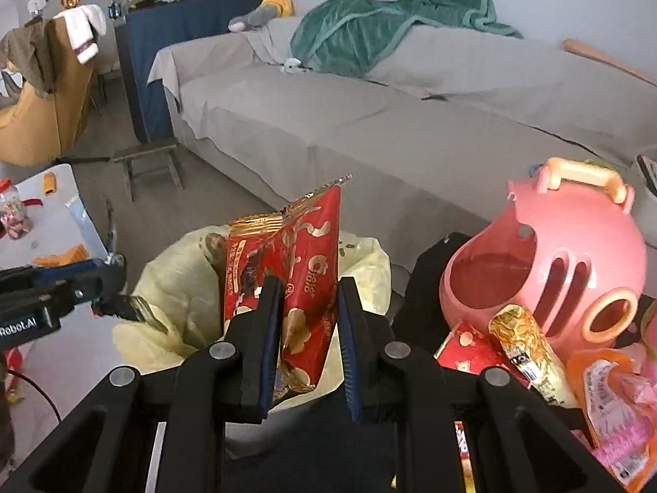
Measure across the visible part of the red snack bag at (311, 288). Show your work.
Real size: about 1.7 cm
Endpoints: (285, 287), (335, 289)
Apparent size = sqrt((335 - 285)^2 + (289 - 287)^2) = 50 px
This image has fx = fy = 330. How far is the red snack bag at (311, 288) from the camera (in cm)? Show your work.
Depth = focal length * real size / apparent size = 330 * 1.7 / 50 = 11.2 cm
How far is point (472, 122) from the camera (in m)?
0.940
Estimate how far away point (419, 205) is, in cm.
68.5
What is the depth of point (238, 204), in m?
1.385
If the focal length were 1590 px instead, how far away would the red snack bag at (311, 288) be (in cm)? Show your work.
Depth = focal length * real size / apparent size = 1590 * 1.7 / 50 = 54.1 cm
